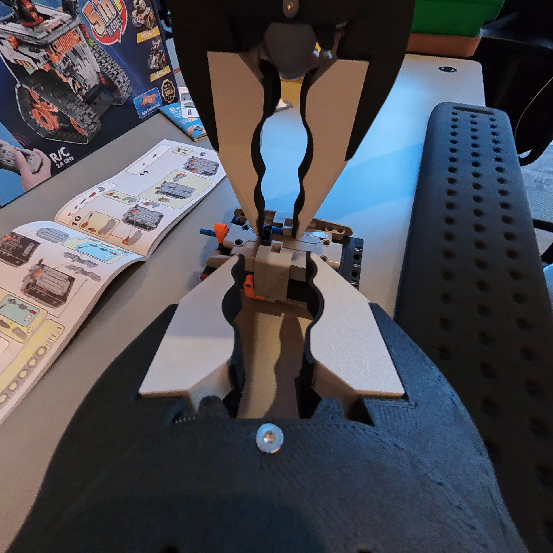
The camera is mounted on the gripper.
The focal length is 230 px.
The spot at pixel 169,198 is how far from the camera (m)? 0.257 m
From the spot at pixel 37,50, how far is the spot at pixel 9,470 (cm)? 37.0 cm
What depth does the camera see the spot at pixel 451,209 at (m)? 0.223 m
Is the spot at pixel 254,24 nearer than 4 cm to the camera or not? No
